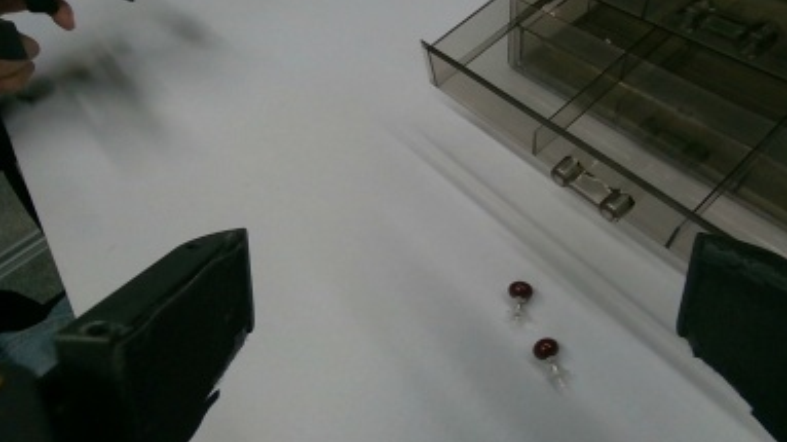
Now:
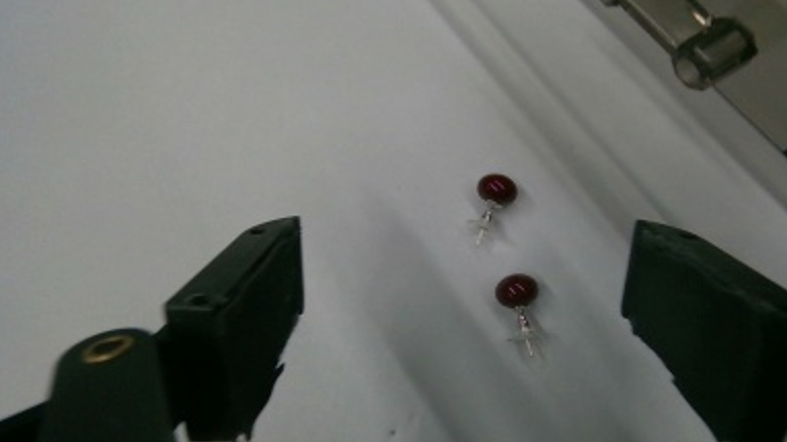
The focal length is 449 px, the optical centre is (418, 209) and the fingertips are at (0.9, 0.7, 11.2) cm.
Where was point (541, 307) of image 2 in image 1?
[562, 357]
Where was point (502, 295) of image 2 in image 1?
[536, 351]
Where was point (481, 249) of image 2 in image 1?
[517, 328]
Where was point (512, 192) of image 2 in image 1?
[530, 291]
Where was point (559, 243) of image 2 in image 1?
[565, 318]
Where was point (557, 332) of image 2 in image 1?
[576, 371]
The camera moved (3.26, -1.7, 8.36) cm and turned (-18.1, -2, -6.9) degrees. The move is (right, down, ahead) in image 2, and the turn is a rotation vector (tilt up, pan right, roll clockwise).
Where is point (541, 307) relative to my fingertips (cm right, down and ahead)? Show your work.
In image 1: (562, 357)
Lens distortion: small
With the camera's turn undone = (562, 357) rotated by (18.1, 2, 6.9) degrees = (561, 227)
Shift in y = 227 - 307 = -80 px
Pixels from centre = 227 - 209 = 18 px
Depth = (focal length × move down - pixels from centre × move ahead) / shift = (449 × (-1.7) - 18 × 8.36) / (-80) = (-763.3 - 150.48) / (-80) = -913.78 / (-80) = 11.4 cm
Right of the camera = (x - centre x) × depth / focal length = (541 - 418) × 11.4 / 449 = 3.1 cm
Down from the camera = (y - centre y) × depth / focal length = (307 - 209) × 11.4 / 449 = 2.5 cm
Offset = (right, down, depth) - fingertips = (3.1, 2.5, 11.4) - (0.9, 0.7, 11.2) = (2.2, 1.8, 0.2) cm
Would the fingertips close on that exact spot? maybe
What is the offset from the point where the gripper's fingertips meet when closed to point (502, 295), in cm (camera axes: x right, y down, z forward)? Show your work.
In image 1: (536, 351)
Lens distortion: small
With the camera's turn undone = (536, 351) rotated by (18.1, 2, 6.9) degrees = (538, 219)
Shift in y = 219 - 295 = -76 px
Pixels from centre = 219 - 209 = 10 px
Depth = (focal length × move down - pixels from centre × move ahead) / shift = (449 × (-1.7) - 10 × 8.36) / (-76) = (-763.3 - 83.6) / (-76) = -846.9 / (-76) = 11.1 cm
Right of the camera = (x - centre x) × depth / focal length = (502 - 418) × 11.1 / 449 = 2.1 cm
Down from the camera = (y - centre y) × depth / focal length = (295 - 209) × 11.1 / 449 = 2.1 cm
Offset = (right, down, depth) - fingertips = (2.1, 2.1, 11.1) - (0.9, 0.7, 11.2) = (1.2, 1.4, -0.1) cm
Would the fingertips close on that exact spot? maybe
